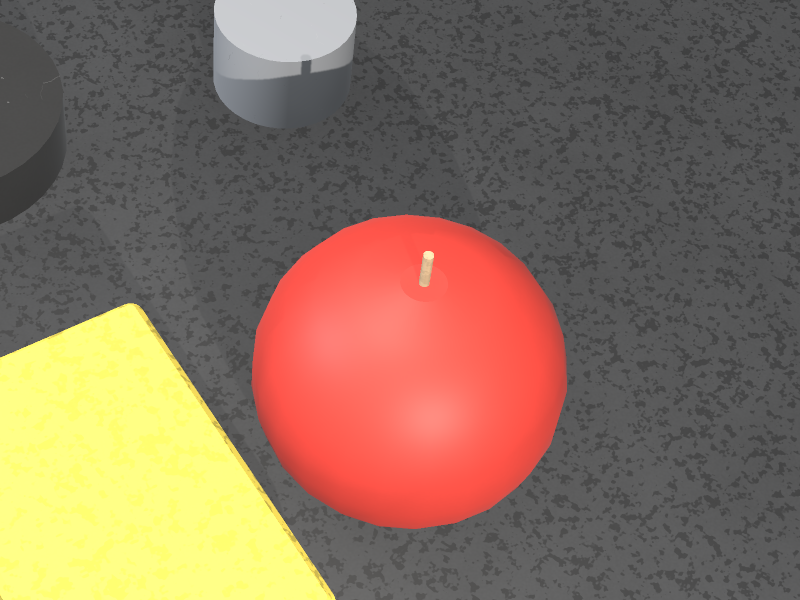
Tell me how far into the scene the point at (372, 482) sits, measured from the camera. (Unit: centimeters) It's about 40.3 centimeters away.
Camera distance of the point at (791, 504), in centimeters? That's 46.1 centimeters.
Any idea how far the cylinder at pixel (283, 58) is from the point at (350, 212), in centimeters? That's roughly 4.8 centimeters.
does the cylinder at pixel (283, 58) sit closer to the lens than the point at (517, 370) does no
